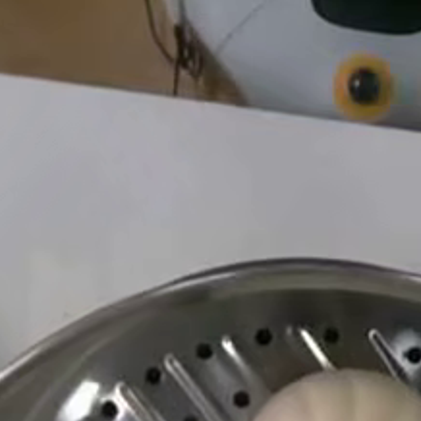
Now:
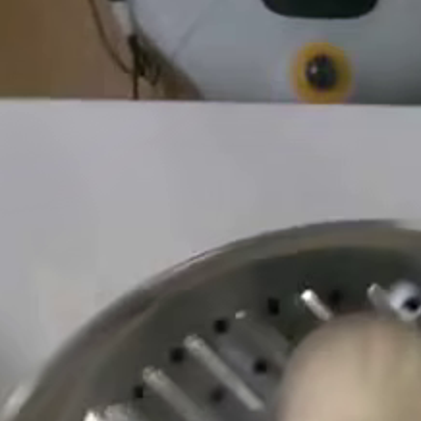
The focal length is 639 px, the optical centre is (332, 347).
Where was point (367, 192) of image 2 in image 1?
[389, 220]
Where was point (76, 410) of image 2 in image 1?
[40, 419]
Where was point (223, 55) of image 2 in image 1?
[268, 56]
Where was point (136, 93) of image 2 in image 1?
[176, 85]
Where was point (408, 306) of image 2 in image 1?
[410, 356]
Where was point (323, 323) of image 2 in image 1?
[315, 364]
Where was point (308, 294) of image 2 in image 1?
[303, 330]
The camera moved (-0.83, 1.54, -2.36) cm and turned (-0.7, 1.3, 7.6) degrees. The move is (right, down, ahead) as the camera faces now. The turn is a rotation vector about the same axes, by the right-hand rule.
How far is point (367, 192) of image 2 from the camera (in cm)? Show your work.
Match in image 1: (389, 220)
Lens distortion: small
Without the rotation = (389, 220) rotated by (0.7, -1.3, -7.6) degrees = (357, 207)
Disparity in y = 207 - 192 = 15 px
Pixels from centre = 207 - 347 = -140 px
Depth = (focal length * move down - pixels from centre * move ahead) / disparity = (639 * 1.54 - (-140) * (-2.36)) / 15 = (984.06 - 330.4) / 15 = 653.66 / 15 = 43.6 cm
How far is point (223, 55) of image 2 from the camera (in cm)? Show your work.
Match in image 1: (268, 56)
Lens distortion: small
Without the rotation = (268, 56) rotated by (0.7, -1.3, -7.6) degrees = (214, 58)
Disparity in x = 214 - 223 = -9 px, too small to triangulate
Depth by eye ≈ 90.1 cm
